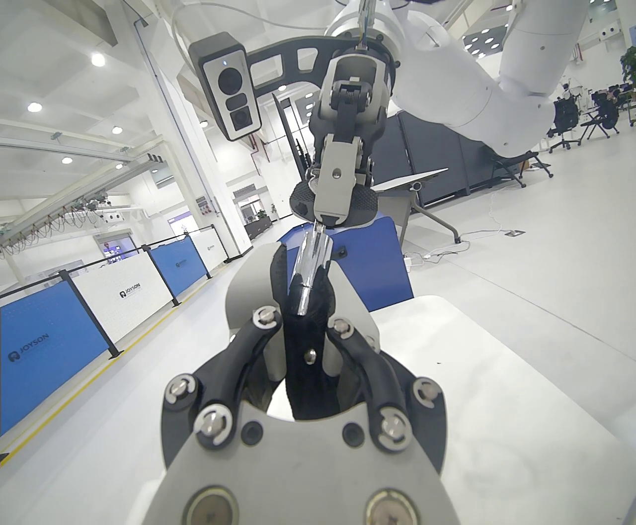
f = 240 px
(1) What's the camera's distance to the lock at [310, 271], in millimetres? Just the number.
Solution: 125
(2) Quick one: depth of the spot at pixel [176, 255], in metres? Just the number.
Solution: 4.541
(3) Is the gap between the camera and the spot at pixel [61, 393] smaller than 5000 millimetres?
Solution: Yes.
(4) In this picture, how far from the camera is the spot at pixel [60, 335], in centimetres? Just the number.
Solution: 237.8
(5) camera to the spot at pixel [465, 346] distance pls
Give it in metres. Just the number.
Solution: 0.398
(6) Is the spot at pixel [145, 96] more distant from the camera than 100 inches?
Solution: Yes.
